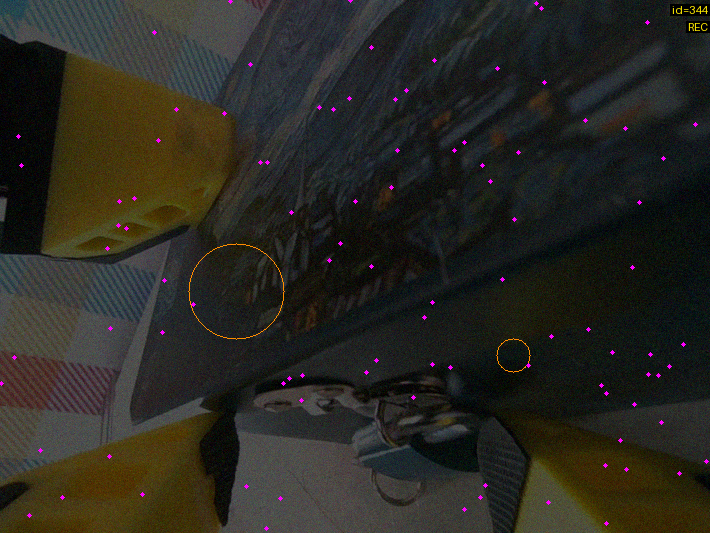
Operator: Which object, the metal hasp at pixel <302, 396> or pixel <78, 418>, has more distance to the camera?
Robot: pixel <78, 418>
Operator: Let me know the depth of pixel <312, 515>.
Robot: 165mm
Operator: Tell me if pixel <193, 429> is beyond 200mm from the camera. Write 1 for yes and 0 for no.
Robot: 0
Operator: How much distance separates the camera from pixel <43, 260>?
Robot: 619mm
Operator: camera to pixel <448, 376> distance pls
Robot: 69mm
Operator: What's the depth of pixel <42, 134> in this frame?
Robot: 124mm
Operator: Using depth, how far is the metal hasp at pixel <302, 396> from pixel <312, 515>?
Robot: 114mm
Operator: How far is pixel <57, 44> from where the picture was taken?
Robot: 563mm
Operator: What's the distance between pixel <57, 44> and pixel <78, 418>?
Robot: 554mm
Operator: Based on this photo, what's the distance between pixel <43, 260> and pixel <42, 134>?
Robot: 607mm
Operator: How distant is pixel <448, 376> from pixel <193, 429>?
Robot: 48mm
